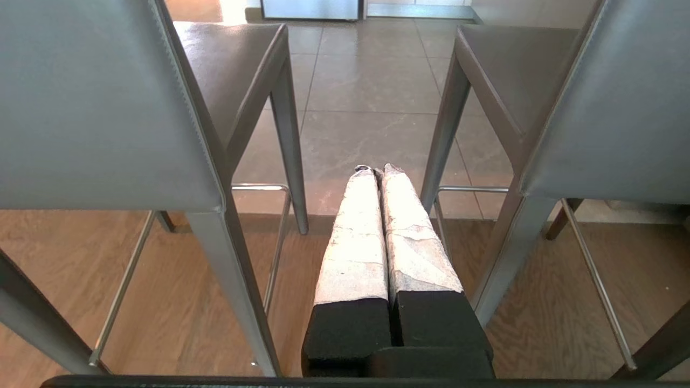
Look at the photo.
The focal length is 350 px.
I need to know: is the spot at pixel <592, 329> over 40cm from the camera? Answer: Yep.
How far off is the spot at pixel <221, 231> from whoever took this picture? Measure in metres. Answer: Roughly 0.35m from the viewpoint.
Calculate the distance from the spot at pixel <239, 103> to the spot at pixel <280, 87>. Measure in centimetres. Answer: Close to 26cm.
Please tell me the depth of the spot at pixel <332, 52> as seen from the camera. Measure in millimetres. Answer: The camera is 1857mm from the spot at pixel <332, 52>.
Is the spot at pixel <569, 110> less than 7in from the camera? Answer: Nope.
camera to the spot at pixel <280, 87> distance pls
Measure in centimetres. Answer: 64cm, roughly.
